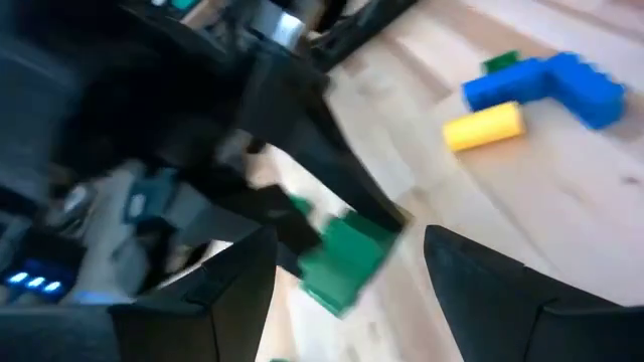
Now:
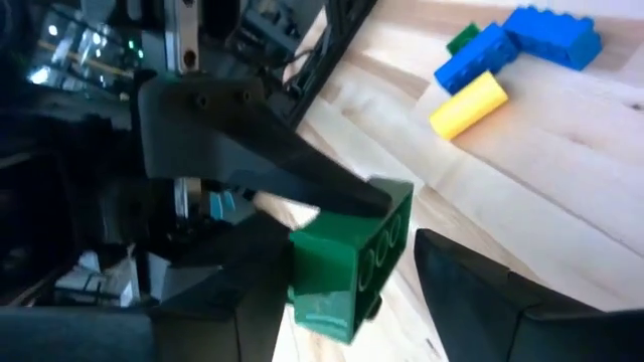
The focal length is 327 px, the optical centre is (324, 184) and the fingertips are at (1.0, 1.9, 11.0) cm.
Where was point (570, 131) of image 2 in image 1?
[566, 181]
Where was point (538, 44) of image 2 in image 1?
[567, 92]
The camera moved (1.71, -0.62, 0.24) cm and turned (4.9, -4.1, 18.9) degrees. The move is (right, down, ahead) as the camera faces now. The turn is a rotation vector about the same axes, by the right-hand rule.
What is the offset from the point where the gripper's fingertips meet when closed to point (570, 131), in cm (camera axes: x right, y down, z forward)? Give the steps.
Same point in image 1: (566, 181)
Lens distortion: small, but the point shifts too little to triangulate reliably
Depth by eye ≈ 22.9 cm
Right of the camera ≈ 17.4 cm
Down from the camera ≈ -3.8 cm
Offset = (right, down, depth) - fingertips = (17.4, -3.8, 22.9) - (1.0, 1.9, 11.0) = (16.4, -5.7, 11.9) cm
Would the fingertips close on that exact spot? no
